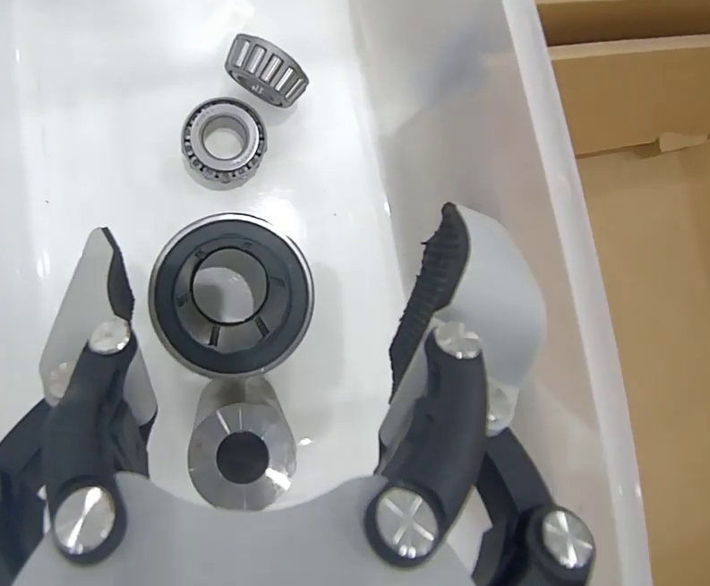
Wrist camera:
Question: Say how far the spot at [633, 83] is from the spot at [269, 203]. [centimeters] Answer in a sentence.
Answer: The distance separating the spot at [633, 83] and the spot at [269, 203] is roughly 15.9 cm.

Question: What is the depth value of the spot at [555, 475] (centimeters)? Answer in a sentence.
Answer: Along the camera's viewing axis, the spot at [555, 475] is 15.1 cm out.

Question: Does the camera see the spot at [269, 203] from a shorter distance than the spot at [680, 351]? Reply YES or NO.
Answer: YES

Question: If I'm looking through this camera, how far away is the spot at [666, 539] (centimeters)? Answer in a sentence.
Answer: The picture puts the spot at [666, 539] at a depth of 25.7 cm.

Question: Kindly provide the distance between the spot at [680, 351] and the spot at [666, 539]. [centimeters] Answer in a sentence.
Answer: The straight-line distance between the spot at [680, 351] and the spot at [666, 539] is 9.7 cm.

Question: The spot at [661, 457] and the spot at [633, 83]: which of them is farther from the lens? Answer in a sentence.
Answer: Ranking the spot at [661, 457] and the spot at [633, 83] by depth, the farther comes out as the spot at [661, 457].

